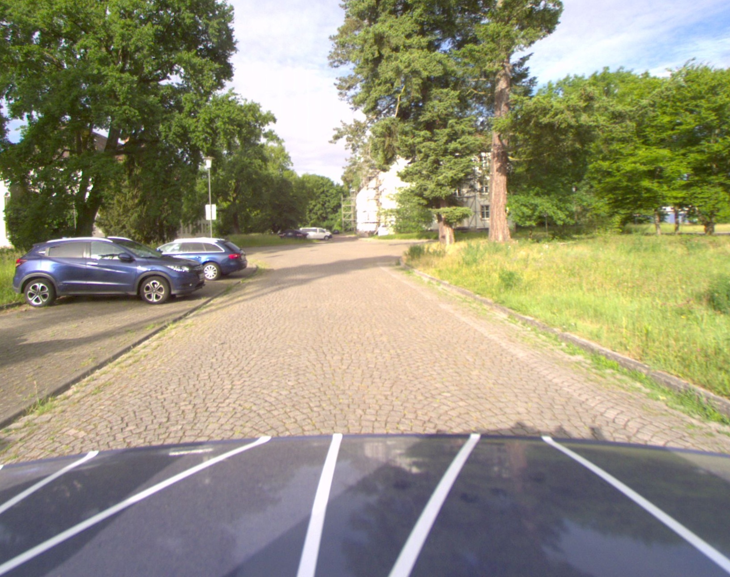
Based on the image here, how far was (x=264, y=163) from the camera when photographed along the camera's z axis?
6048 centimetres

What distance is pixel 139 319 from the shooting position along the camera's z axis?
27.2 feet

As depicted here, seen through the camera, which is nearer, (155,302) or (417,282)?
(155,302)

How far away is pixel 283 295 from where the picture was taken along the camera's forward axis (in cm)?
1059

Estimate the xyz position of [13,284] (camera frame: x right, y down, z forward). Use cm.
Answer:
(-799, -8, 880)

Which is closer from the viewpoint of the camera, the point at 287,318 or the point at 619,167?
the point at 287,318

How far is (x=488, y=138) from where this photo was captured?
23688 mm

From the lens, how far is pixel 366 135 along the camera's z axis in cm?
2561

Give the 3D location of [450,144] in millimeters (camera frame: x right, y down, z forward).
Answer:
(4540, -7689, 21256)

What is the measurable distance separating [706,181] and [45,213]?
42503mm

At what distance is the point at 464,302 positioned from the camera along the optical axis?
31.7ft

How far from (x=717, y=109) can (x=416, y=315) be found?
26787 millimetres

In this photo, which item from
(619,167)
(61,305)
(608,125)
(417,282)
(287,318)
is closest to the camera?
(287,318)

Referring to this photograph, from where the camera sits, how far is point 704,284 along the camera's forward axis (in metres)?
8.77

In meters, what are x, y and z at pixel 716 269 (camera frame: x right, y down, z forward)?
(7.87, -0.49, 9.77)

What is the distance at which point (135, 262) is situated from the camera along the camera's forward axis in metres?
9.17

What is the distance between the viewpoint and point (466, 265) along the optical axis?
41.1ft

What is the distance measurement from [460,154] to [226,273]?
13.6 metres

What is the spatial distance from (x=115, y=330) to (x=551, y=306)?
25.6ft

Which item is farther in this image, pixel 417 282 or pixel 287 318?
pixel 417 282

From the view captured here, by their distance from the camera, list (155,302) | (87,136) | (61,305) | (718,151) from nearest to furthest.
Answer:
(155,302) → (61,305) → (718,151) → (87,136)

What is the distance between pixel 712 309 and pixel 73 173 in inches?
1186

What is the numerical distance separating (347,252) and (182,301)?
18.4 meters
